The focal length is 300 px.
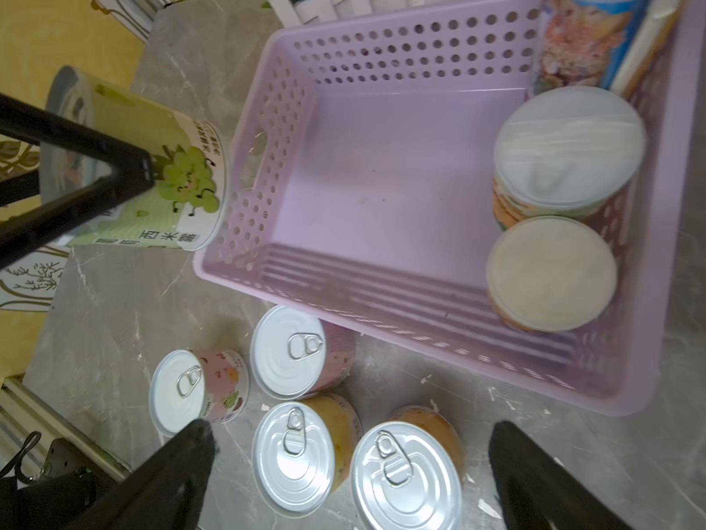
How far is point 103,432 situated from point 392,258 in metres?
0.449

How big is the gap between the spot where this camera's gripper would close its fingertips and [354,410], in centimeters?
20.2

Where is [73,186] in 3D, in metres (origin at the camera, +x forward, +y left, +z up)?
(0.132, 0.127, 0.033)

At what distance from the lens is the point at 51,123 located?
100mm

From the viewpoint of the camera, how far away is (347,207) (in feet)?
1.092

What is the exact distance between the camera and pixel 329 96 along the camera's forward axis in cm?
37.8

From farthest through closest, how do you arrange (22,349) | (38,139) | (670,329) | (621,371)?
(22,349) > (670,329) > (621,371) > (38,139)

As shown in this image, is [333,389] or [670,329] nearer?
[670,329]

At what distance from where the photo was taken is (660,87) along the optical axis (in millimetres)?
189

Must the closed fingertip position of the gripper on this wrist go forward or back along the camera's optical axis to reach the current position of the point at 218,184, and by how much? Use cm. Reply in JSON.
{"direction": "forward", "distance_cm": 6.8}

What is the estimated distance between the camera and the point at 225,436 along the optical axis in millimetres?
326

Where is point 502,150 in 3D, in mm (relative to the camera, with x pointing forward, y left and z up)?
(202, -100, 71)

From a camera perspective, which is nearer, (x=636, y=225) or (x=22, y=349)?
(x=636, y=225)

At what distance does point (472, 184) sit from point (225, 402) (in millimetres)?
316

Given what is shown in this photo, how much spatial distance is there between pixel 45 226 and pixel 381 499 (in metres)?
0.230

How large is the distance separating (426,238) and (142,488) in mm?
265

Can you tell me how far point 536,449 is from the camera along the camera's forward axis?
3.21 inches

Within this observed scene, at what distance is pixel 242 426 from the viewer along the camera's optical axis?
32.2 centimetres

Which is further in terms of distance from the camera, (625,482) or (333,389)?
(333,389)

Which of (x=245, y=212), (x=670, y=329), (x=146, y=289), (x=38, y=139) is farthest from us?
(x=146, y=289)

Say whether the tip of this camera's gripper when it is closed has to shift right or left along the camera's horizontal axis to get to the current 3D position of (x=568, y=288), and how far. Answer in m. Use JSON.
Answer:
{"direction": "right", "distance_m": 0.128}

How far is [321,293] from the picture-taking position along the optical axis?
1.049 feet

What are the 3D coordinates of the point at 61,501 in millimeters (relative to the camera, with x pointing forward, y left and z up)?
(327, 330, -249)

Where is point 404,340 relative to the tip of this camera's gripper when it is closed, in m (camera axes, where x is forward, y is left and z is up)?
(0.102, -0.036, 0.005)

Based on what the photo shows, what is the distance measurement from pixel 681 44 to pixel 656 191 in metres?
0.088

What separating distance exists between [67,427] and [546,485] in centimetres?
60.3

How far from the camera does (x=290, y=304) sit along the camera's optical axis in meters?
0.234
